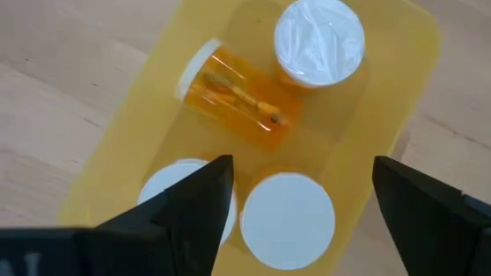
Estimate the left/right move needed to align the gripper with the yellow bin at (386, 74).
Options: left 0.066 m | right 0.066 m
right 0.066 m

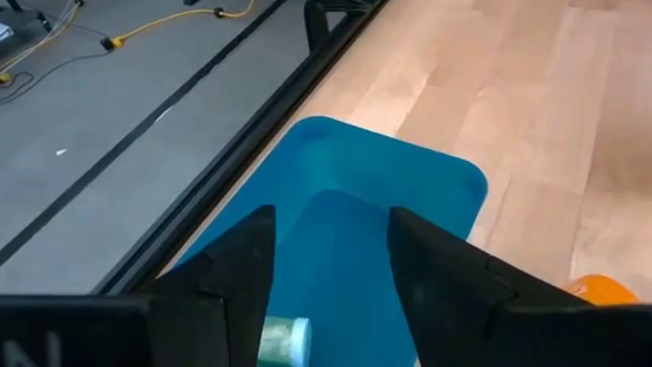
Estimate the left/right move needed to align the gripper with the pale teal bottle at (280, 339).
Left 0.020 m.

